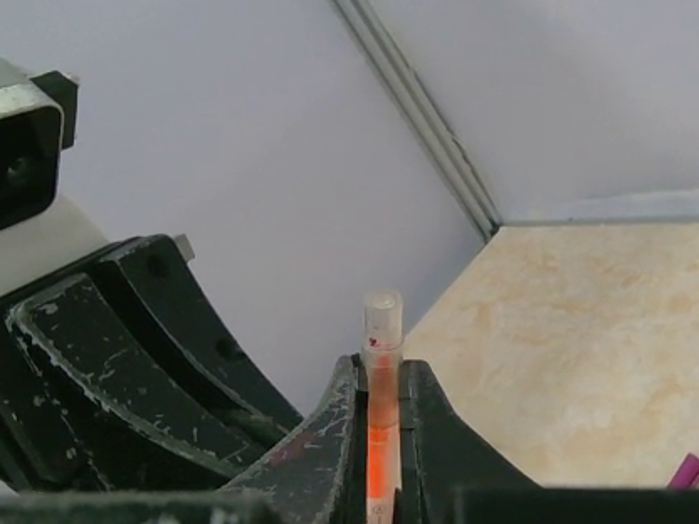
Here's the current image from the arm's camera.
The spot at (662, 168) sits 27.1 inches from the camera.
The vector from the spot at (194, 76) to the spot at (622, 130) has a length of 18.7 inches.
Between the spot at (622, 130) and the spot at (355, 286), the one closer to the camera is the spot at (622, 130).
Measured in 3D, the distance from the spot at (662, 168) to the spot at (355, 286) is 15.6 inches.
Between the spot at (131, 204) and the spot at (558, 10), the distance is 19.1 inches.
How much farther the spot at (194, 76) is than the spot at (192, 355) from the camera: 22.2 inches.
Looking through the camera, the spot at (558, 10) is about 25.7 inches away.
